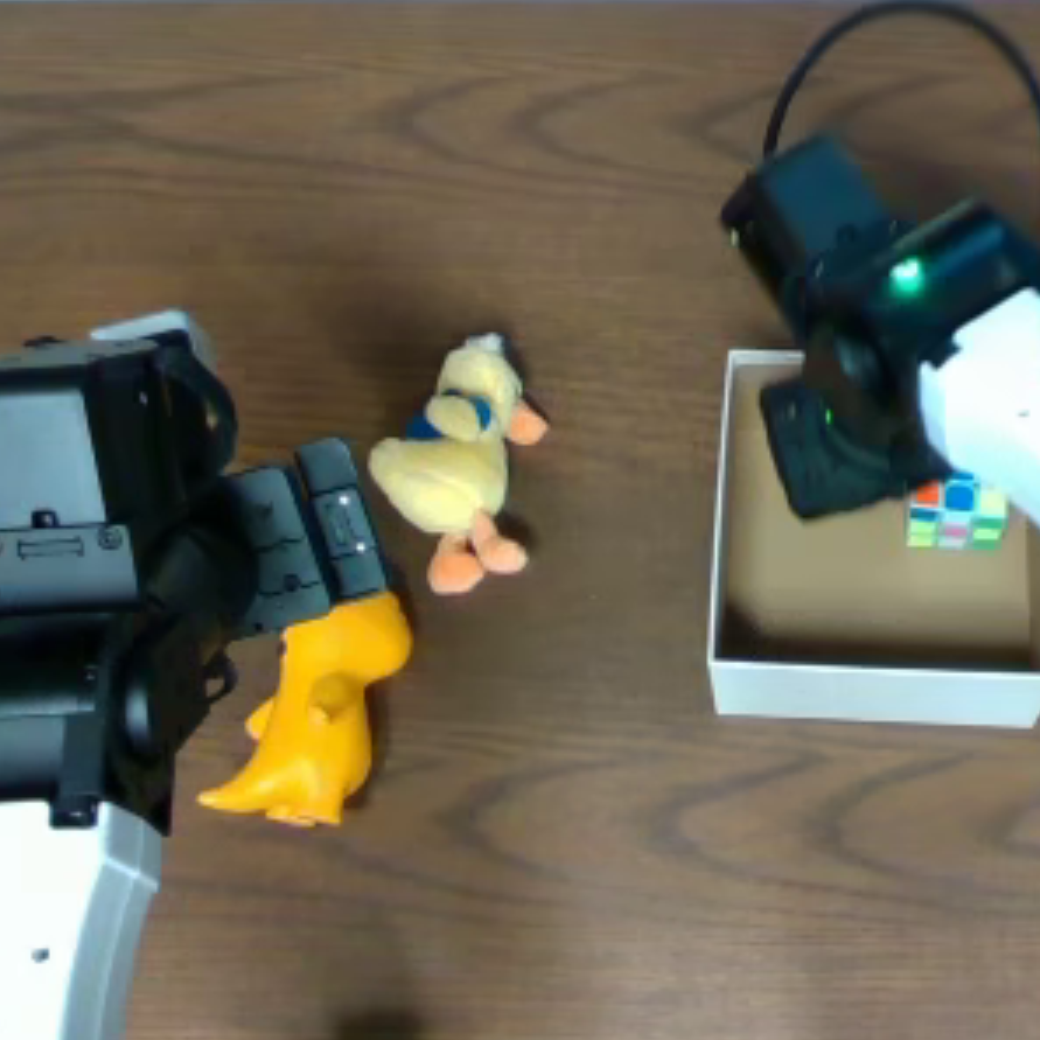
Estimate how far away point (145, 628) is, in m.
0.490
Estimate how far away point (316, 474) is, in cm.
65.4
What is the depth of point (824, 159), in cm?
65.8
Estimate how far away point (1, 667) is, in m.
0.460
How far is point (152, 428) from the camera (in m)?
0.527
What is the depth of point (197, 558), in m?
0.577
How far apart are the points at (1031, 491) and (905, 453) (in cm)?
15.6
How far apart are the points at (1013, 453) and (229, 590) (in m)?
0.292
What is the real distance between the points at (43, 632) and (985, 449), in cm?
31.6
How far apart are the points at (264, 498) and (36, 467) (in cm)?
13.5
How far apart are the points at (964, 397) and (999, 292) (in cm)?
4.5
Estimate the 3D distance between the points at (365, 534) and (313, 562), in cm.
2.8
